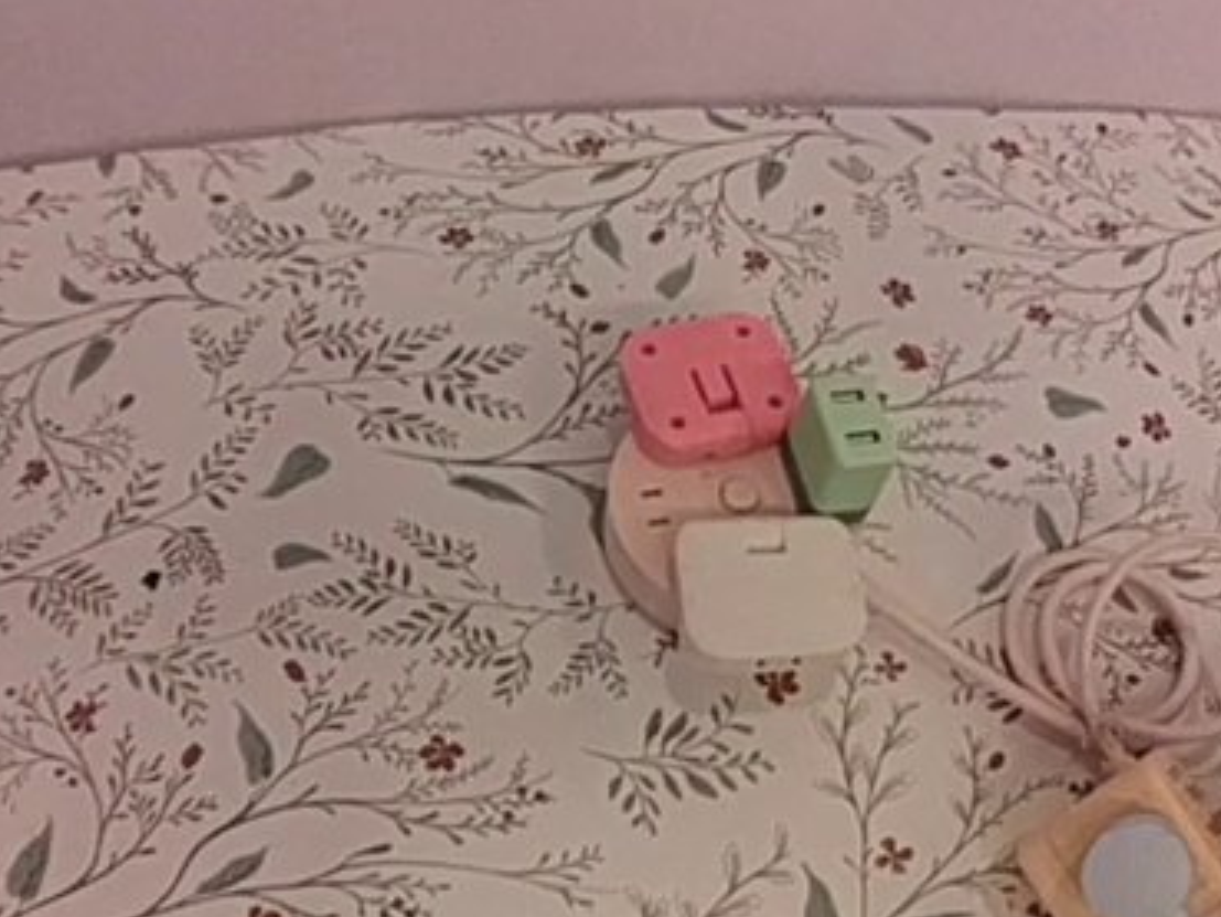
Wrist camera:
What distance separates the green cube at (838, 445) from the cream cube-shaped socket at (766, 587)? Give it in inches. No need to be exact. 2 inches
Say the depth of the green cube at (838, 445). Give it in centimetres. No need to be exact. 39 centimetres
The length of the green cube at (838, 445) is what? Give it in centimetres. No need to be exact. 5 centimetres
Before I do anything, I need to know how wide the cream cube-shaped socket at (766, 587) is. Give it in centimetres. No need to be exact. 7 centimetres
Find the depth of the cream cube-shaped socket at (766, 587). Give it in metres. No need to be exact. 0.39 metres
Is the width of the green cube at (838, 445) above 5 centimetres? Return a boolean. false
